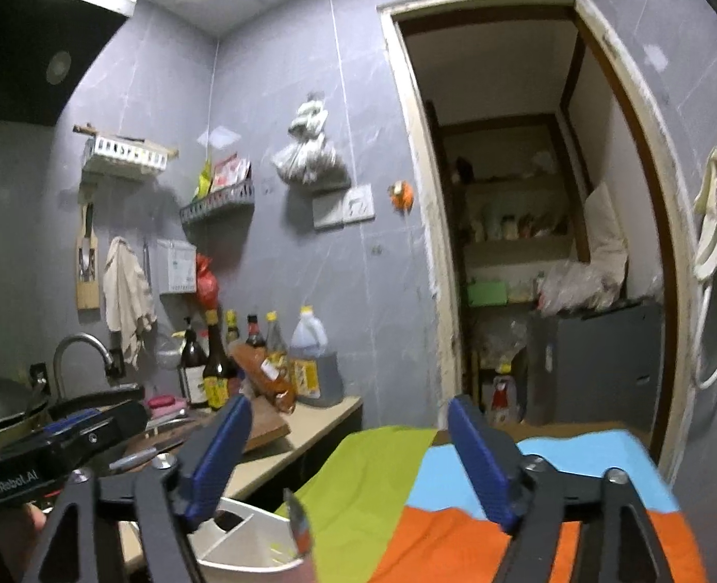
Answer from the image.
Checking: how far is the surface at (520,408) from the open doorway at (530,227)? Tell me briefly.
Roughly 1.10 metres.

Which of the surface at (564,345) and the open doorway at (530,227) is the camera farther from? Answer in a sentence.
The open doorway at (530,227) is farther.

Estimate depth: the cloth at (478,536). Answer in a sentence.
The cloth at (478,536) sits about 0.24 metres away.

